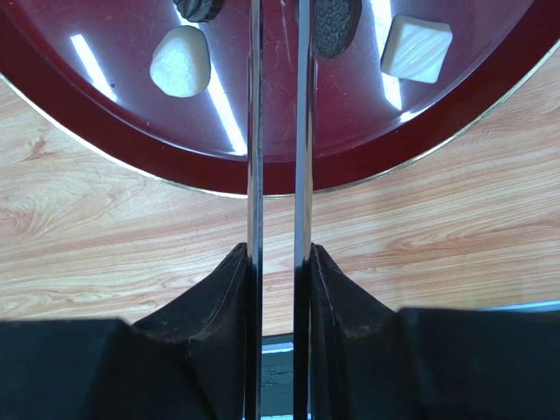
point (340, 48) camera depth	17.5 cm
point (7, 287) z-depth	32.0 cm
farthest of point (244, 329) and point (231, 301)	point (244, 329)
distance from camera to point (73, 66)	20.3 cm
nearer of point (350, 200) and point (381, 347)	point (381, 347)
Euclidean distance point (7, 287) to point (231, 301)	32.2 cm
